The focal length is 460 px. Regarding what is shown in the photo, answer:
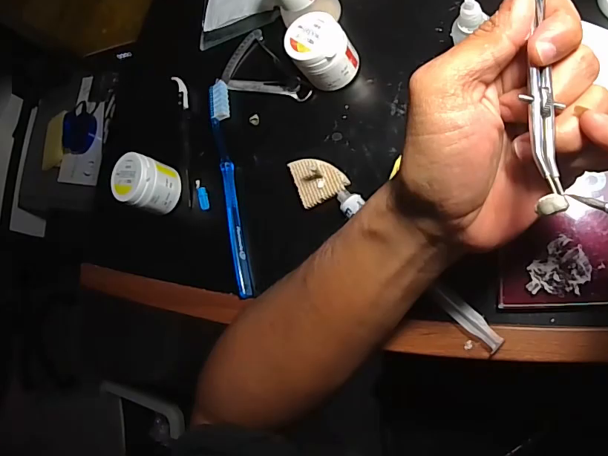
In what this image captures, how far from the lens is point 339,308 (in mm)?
239

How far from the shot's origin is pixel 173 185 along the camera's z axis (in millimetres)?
391

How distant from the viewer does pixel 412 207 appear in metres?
0.191

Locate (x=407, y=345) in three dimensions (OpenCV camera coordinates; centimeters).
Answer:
(6.7, 8.0, 29.7)

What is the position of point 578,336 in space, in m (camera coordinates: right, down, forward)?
(0.168, 0.074, 0.245)

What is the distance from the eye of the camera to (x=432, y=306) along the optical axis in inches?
11.41

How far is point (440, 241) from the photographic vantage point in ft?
0.658

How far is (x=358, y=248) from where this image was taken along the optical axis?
224 millimetres

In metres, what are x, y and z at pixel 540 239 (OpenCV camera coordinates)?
(0.148, 0.009, 0.261)

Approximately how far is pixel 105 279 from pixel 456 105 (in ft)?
1.332

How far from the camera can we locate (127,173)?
364mm

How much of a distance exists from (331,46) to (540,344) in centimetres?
25.0

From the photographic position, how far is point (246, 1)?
1.316 ft

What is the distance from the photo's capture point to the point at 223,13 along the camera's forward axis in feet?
1.354
